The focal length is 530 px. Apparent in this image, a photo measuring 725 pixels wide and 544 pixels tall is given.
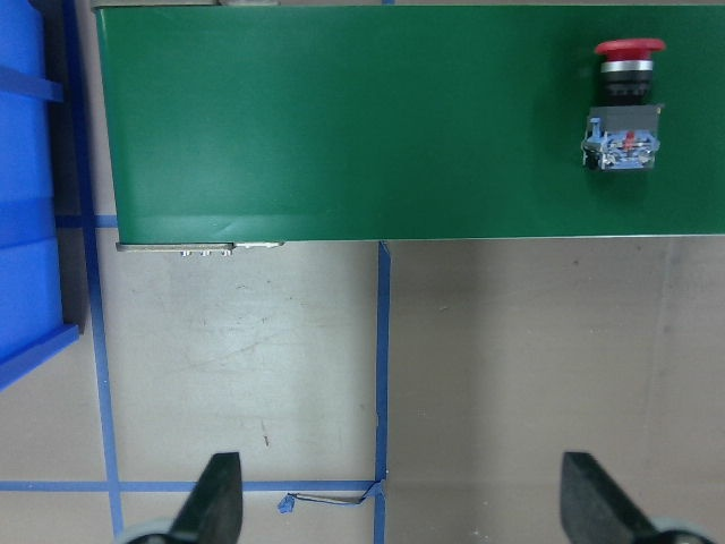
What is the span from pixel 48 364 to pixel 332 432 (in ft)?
0.821

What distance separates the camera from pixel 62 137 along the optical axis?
409mm

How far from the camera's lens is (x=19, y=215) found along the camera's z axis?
0.368 meters

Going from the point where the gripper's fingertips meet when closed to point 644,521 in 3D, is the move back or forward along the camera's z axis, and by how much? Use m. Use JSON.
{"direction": "back", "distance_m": 0.049}

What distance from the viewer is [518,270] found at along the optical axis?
440 mm

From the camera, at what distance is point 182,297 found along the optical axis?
43.8 cm

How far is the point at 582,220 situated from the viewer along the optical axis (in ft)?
1.186

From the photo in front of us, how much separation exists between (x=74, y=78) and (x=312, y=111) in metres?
0.201

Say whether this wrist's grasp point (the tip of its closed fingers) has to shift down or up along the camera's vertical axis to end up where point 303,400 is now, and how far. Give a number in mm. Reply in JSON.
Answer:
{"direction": "down", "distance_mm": 53}

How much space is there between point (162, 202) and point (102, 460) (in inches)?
10.27

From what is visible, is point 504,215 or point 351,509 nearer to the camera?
point 504,215

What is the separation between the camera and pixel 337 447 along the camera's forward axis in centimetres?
46.9

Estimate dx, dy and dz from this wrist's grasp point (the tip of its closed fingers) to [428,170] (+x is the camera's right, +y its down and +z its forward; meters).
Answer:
(0.030, -0.127, 0.193)

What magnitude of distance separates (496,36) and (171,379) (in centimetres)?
36.8

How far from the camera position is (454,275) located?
44.0 cm

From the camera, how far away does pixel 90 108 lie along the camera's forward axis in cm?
40.5

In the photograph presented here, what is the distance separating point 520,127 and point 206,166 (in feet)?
0.689

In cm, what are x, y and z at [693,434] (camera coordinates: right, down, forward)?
(29.8, 14.6, 47.5)

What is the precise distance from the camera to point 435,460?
47.4 centimetres

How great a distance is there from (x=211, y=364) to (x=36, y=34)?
0.927ft

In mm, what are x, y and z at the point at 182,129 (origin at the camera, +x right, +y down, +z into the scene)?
(-120, -95, 344)

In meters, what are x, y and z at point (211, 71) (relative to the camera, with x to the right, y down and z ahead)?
(-0.099, -0.130, 0.337)

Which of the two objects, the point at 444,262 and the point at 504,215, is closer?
the point at 504,215

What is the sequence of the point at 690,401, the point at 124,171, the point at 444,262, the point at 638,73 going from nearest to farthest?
1. the point at 638,73
2. the point at 124,171
3. the point at 444,262
4. the point at 690,401

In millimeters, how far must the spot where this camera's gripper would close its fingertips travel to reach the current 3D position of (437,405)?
313

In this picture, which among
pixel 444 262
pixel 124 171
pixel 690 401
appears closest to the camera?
pixel 124 171

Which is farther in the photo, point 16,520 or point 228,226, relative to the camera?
point 16,520
